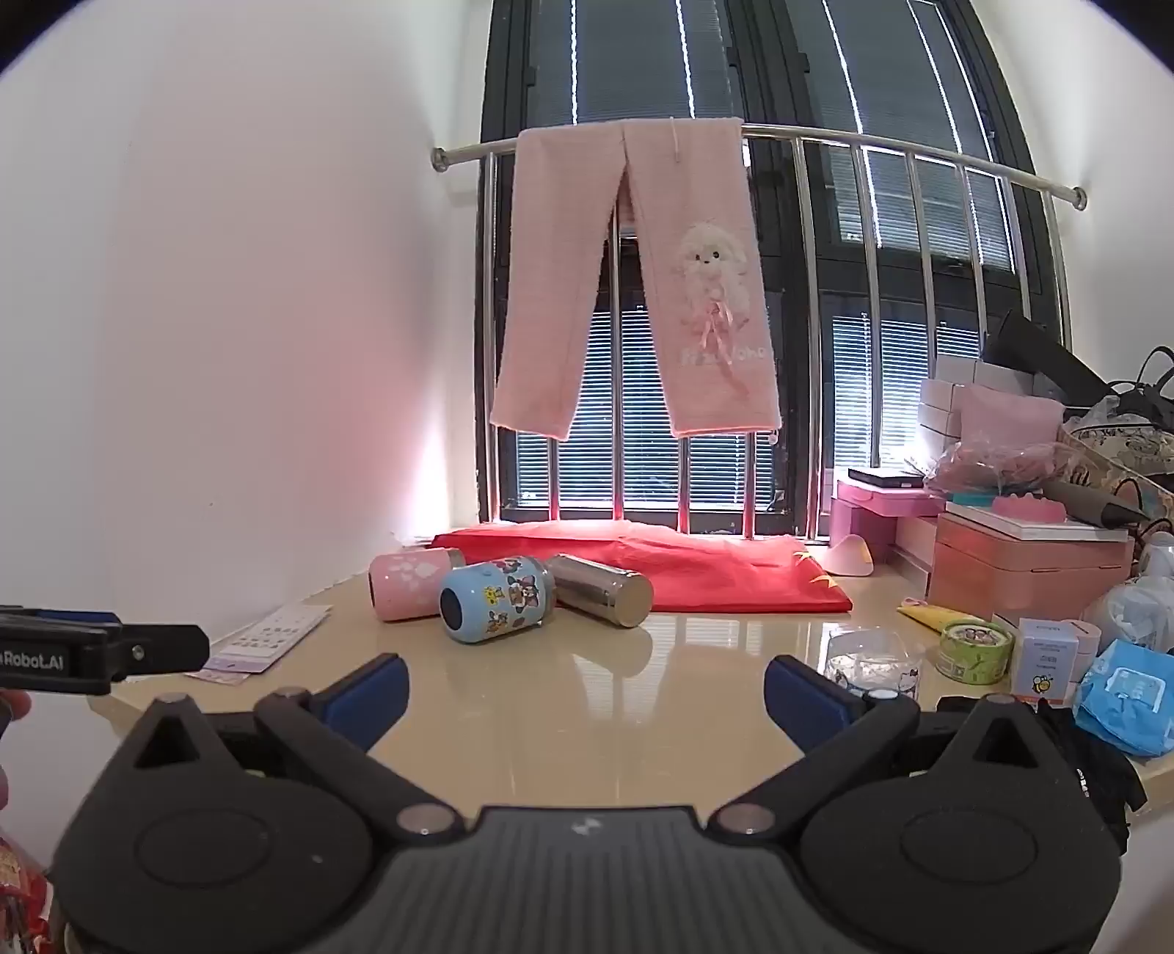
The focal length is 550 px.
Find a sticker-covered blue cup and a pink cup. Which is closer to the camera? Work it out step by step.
Sticker-covered blue cup: pixel (486, 601), depth ≈ 55.6 cm
Pink cup: pixel (405, 581), depth ≈ 62.2 cm
Compare the depths: 55.6 < 62.2
Closer: sticker-covered blue cup
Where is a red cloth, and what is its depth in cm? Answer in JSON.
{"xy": [698, 574], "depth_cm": 79.4}
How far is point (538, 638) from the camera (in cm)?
59.6
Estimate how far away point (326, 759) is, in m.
0.07
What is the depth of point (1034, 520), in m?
0.48
